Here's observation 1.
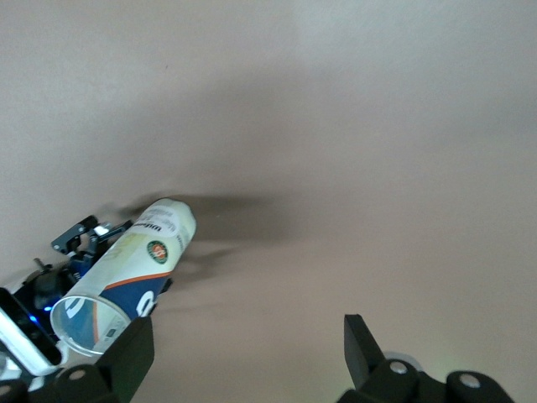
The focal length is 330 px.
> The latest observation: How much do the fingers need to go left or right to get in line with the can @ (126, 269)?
13.1 centimetres to the left or so.
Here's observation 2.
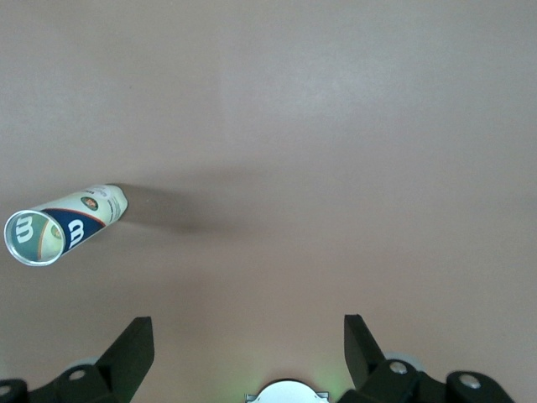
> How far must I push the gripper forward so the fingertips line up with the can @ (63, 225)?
Around 25.9 centimetres forward.
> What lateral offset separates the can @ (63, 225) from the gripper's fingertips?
Maybe 25.6 centimetres to the left.
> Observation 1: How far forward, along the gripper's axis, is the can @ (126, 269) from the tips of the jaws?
Roughly 15.8 centimetres ahead of the tips.
